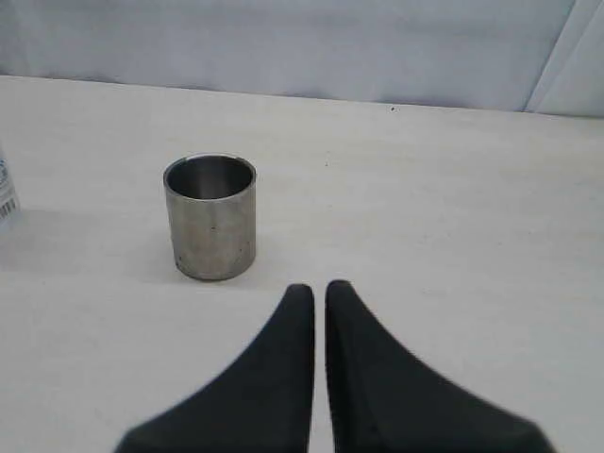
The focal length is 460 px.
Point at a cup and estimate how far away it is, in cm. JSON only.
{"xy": [209, 216], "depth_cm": 33.2}
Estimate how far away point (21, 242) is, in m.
0.40
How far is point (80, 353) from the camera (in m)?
0.31
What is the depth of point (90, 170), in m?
0.49
